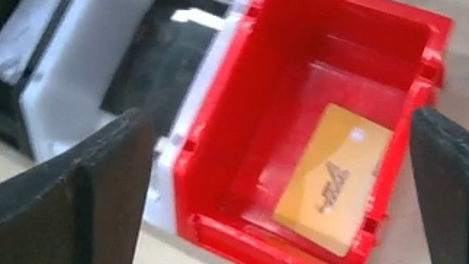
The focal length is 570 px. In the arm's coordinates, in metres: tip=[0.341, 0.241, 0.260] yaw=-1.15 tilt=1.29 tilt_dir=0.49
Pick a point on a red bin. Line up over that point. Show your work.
Red bin: at (275, 124)
Where the gripper would land: (362, 203)
Offset right in the image ≈ -0.068 m
Offset up in the image ≈ 0.066 m
Image right, in the arm's axes = (cos(yaw), sin(yaw)) = (cos(-1.15), sin(-1.15)) = (0.408, -0.913)
Image up, in the arm's axes = (-sin(yaw), cos(yaw)) = (0.913, 0.408)
Move = offset right · image right + offset up · image up = -0.068 · (0.408, -0.913) + 0.066 · (0.913, 0.408) = (0.033, 0.089) m
New position = tip + move = (0.341, 0.241) + (0.033, 0.089) = (0.374, 0.330) m
Length of the move = √(0.033² + 0.089²) = 0.095 m
Lined up before the move (within 0.02 m)? 0.095 ≥ 0.02, so no
